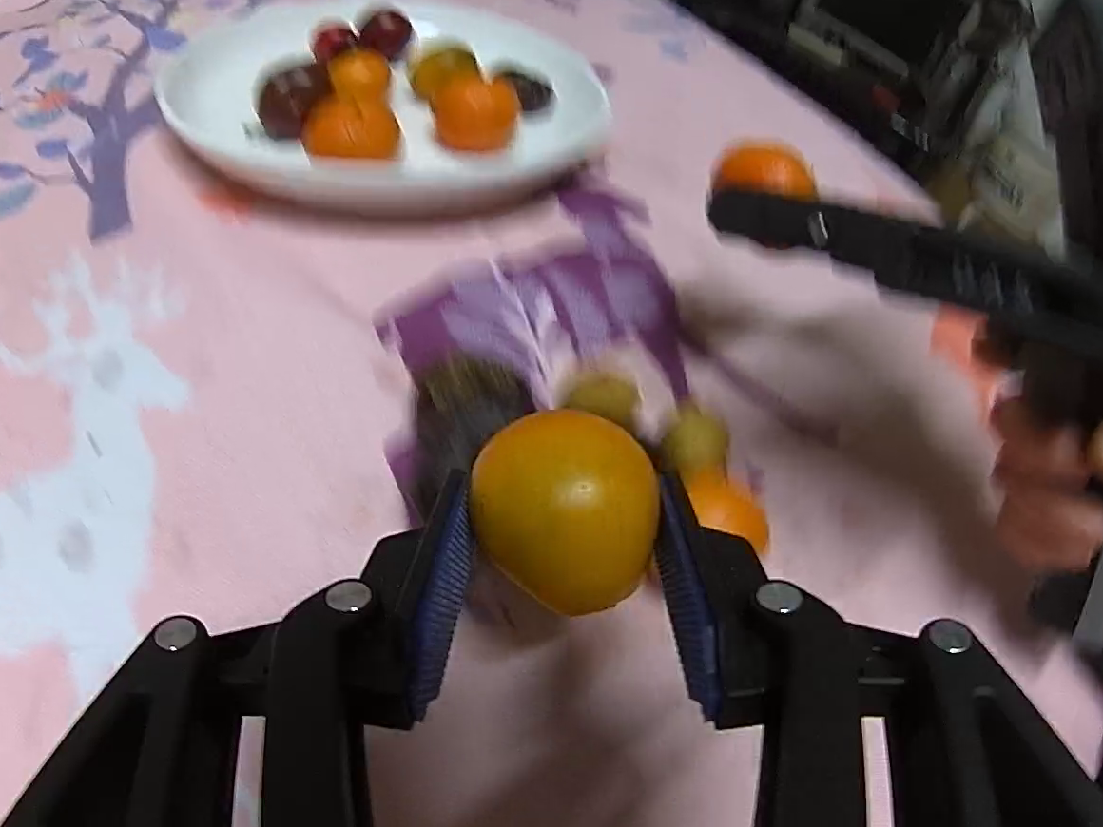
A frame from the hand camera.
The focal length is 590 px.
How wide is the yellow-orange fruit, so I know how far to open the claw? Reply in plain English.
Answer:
42 mm or so.
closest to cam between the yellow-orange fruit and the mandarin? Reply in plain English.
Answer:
The yellow-orange fruit is closer.
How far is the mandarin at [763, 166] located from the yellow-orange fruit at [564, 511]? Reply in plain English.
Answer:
I'd say 130 mm.
